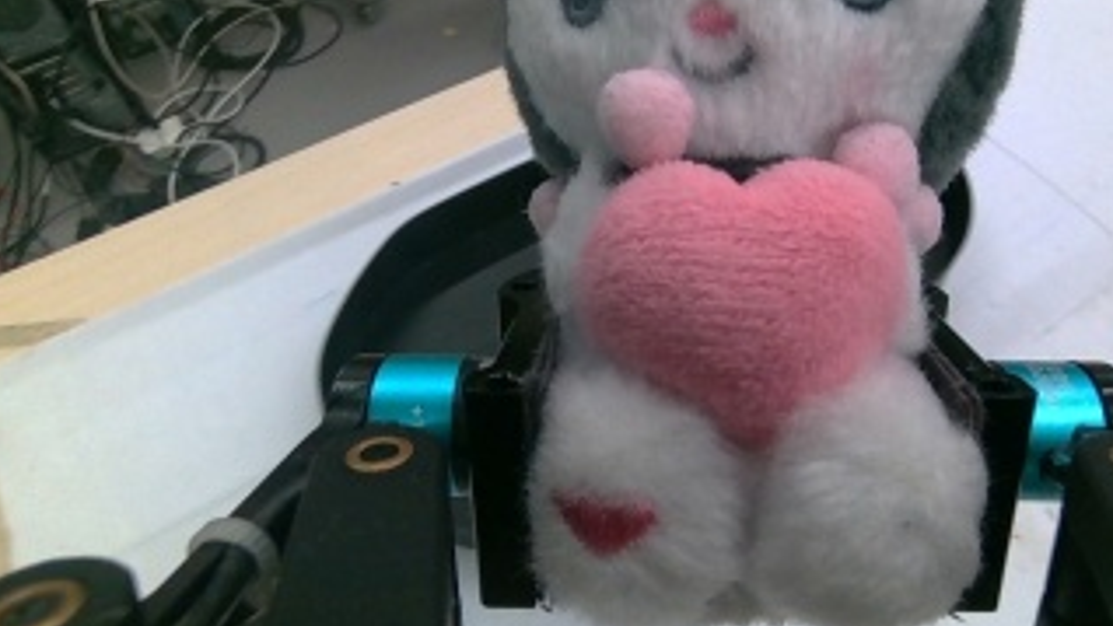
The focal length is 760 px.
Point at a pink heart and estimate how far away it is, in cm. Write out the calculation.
Pixel: (740, 278)
Edges: (618, 185), (869, 358)
Apparent span = √((869 − 618)² + (358 − 185)²) = 305 px
Real span ≈ 2.2 cm
Distance from the camera = focal length × real span / apparent span = 760 × 2.2 / 305 = 5.5 cm
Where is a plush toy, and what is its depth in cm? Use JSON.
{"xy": [761, 15], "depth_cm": 5.9}
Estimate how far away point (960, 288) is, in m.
0.344
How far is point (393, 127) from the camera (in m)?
0.428
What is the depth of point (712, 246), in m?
0.052
